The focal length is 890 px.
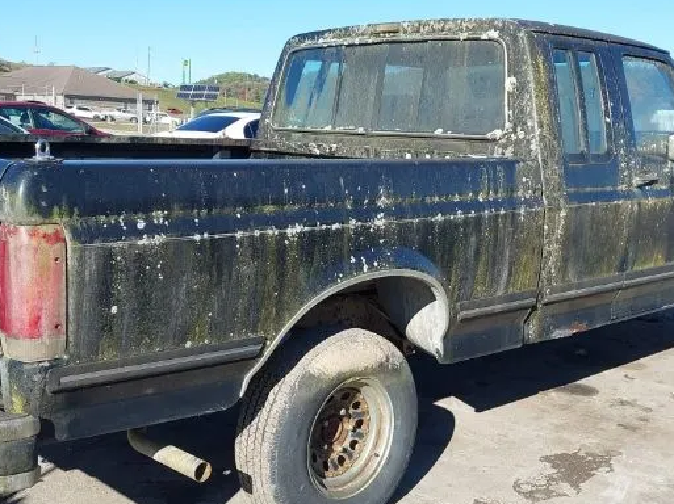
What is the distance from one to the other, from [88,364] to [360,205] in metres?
1.17

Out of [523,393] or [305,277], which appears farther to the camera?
[523,393]

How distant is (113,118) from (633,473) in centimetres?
4545

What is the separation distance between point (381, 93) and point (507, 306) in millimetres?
1386

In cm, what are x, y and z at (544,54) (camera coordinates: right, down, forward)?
(96, -91, 414)

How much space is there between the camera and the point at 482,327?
12.8 ft

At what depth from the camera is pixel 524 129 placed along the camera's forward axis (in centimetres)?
401

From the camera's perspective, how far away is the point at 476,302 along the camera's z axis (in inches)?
149

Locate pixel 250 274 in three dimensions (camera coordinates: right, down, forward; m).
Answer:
(-0.29, 0.08, 2.93)

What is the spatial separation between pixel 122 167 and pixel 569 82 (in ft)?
8.11

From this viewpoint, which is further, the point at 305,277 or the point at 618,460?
the point at 618,460

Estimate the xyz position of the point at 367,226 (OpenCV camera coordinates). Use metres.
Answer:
(0.11, -0.09, 3.29)

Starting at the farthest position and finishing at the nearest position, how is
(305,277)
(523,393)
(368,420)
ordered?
(523,393) → (368,420) → (305,277)

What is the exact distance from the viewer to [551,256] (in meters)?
4.09

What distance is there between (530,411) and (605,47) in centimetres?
210

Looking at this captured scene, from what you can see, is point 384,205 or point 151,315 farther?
point 384,205

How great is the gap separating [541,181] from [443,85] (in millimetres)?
746

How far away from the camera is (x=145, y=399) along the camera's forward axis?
2.80 metres

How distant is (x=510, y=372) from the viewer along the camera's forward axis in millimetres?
6042

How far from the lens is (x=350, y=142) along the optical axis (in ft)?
15.5

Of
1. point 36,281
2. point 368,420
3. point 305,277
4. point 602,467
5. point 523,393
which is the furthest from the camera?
point 523,393

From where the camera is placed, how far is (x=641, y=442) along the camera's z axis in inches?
189

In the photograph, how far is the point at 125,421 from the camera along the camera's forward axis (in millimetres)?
2785
